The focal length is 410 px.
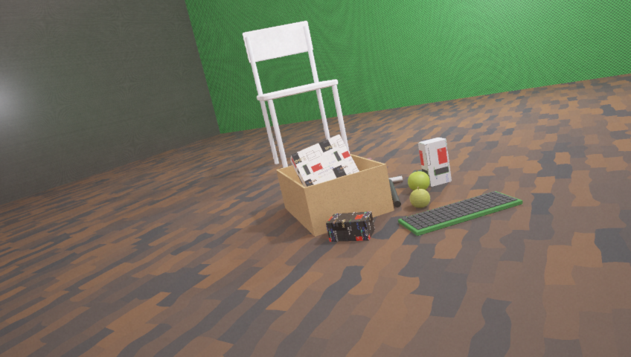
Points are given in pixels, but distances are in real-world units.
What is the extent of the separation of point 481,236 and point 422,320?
1.308 feet

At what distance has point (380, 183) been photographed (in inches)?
54.92

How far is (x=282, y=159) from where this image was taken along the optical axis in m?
2.337

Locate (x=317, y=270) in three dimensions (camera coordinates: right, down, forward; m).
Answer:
(0.005, 0.251, 1.114)

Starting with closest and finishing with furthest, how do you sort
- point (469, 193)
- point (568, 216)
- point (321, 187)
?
point (568, 216), point (321, 187), point (469, 193)

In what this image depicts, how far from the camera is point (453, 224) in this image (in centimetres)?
121.1

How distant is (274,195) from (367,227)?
32.19 inches

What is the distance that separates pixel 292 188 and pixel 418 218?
459 mm

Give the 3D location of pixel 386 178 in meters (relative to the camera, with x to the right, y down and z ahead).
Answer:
(0.244, -0.001, 1.399)

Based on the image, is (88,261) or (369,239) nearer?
(369,239)

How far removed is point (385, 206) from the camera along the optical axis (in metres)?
1.416

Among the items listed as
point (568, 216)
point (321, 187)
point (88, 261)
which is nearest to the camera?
point (568, 216)

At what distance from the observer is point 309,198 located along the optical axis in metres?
1.322

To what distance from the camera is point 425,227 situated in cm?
120.0

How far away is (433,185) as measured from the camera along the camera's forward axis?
1.593 m

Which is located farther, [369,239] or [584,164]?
[584,164]

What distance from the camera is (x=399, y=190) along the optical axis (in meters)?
1.629

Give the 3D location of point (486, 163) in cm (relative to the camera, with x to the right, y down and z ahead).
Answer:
(72.7, -6.2, 173.5)

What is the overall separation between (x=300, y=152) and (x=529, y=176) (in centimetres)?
83.4

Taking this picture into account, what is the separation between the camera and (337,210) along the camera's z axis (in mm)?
1361

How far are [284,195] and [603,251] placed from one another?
1081mm

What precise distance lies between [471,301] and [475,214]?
44.0cm
